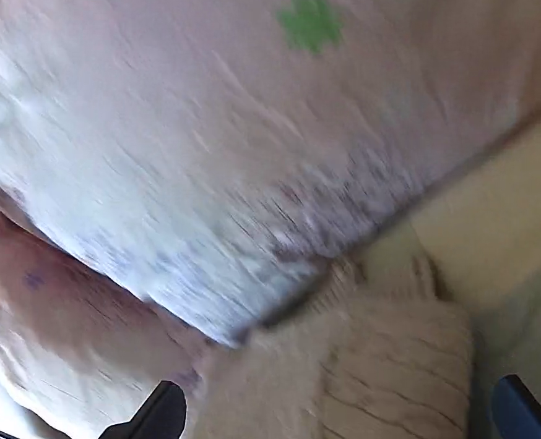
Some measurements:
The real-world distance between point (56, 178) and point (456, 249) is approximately 24.0 centimetres.
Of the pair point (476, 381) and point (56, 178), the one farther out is point (56, 178).
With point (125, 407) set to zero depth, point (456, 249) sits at -24.8 centimetres.
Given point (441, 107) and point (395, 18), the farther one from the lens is point (441, 107).
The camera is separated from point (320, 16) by 12.2 centimetres.
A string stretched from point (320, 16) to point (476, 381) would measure 15.9 centimetres.
